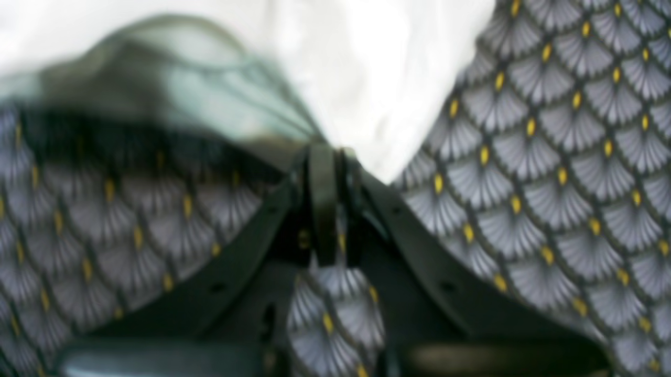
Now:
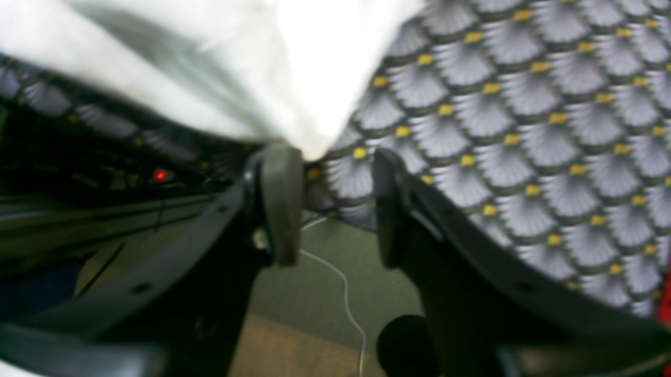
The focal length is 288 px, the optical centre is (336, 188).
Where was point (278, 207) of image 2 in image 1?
on the gripper
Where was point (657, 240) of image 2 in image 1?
out of view
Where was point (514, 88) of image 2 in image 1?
hidden
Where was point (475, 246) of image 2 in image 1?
on the gripper
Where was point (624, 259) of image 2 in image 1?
out of view
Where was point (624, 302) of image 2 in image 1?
out of view
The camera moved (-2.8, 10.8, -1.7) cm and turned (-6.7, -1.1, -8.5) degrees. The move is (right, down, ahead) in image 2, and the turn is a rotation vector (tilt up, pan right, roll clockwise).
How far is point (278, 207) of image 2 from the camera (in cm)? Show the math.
Match in image 1: it moves with the camera, so can't triangulate
Estimated depth ≈ 8.7 cm
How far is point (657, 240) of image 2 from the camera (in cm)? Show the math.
Match in image 1: out of view, so can't triangulate
Estimated depth ≈ 16.0 cm
